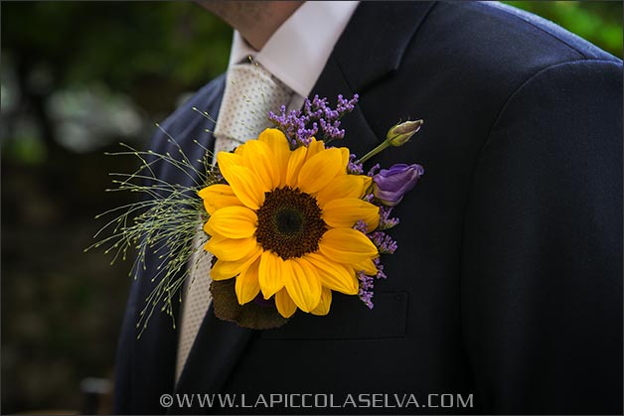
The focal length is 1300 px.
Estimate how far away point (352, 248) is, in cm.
73.6
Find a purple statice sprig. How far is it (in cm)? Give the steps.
Position in the image: (383, 249)
Edges: (367, 306), (382, 207)
Apparent size = √((382 − 367)² + (306 − 207)²) = 100 px
True size ≈ 5.9 cm
Distance = focal length × true size / apparent size = 1300 × 5.9 / 100 = 76.7 cm
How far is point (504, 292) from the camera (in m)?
0.788
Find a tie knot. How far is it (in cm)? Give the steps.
Position in the image: (248, 103)
Edges: (215, 153), (267, 71)
Apparent size = √((267 − 215)² + (153 − 71)²) = 97 px
True size ≈ 6.9 cm
Distance = focal length × true size / apparent size = 1300 × 6.9 / 97 = 92.5 cm
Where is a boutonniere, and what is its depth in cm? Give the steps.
Position in the image: (270, 217)
Edges: (94, 244), (422, 173)
Apparent size = √((422 − 94)² + (244 − 173)²) = 336 px
True size ≈ 19.1 cm
Distance = focal length × true size / apparent size = 1300 × 19.1 / 336 = 73.9 cm
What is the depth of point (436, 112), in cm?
83.7
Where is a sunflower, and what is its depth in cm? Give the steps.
Position in the image: (288, 222)
Edges: (236, 149), (348, 294)
Apparent size = √((348 − 236)² + (294 − 149)²) = 183 px
True size ≈ 10.3 cm
Distance = focal length × true size / apparent size = 1300 × 10.3 / 183 = 73.2 cm
